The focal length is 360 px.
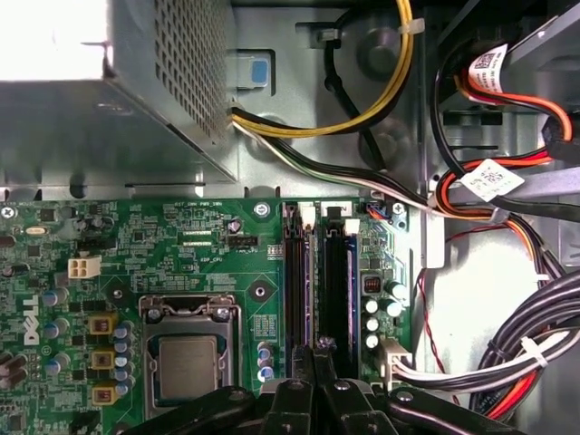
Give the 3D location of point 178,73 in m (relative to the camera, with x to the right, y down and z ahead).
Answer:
(-0.026, -0.035, 0.084)

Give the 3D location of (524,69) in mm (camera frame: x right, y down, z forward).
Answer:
(92, -60, 139)

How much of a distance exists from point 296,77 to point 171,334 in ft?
0.509

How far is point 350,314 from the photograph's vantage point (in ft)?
0.568

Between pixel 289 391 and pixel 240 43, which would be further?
pixel 240 43

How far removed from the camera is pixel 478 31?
13.2 centimetres

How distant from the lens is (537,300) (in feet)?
0.475

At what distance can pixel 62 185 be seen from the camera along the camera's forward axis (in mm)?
193

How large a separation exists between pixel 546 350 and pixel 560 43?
4.41 inches

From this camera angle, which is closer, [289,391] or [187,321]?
[289,391]

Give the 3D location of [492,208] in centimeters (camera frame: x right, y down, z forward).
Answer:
(9.6, -0.6, 16.7)

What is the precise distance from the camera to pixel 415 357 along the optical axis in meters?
0.203

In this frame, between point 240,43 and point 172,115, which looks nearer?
point 172,115

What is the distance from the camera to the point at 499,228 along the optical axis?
0.689 ft

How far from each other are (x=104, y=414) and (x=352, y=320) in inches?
5.55

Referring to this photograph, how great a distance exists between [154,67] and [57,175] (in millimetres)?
114

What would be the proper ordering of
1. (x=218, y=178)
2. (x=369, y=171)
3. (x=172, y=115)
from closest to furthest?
1. (x=172, y=115)
2. (x=218, y=178)
3. (x=369, y=171)

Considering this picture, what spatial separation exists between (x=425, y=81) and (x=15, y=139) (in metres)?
0.191

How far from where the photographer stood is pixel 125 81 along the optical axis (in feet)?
0.177

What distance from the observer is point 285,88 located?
20.1 centimetres

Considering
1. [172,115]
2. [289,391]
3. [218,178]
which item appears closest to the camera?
[172,115]

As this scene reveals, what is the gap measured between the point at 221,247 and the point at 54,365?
0.105 m

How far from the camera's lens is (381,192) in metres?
0.191
